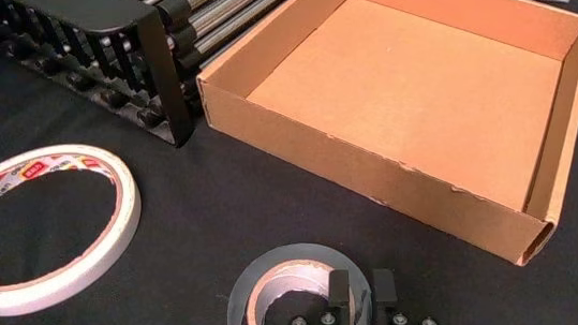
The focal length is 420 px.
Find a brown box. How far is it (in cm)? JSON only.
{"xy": [425, 90], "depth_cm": 30.0}
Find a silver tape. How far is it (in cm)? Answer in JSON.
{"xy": [298, 267], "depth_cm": 18.8}
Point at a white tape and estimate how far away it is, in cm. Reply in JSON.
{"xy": [32, 296], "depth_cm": 18.3}
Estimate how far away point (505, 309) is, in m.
0.199
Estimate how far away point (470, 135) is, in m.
0.273
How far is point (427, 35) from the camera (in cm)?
34.7
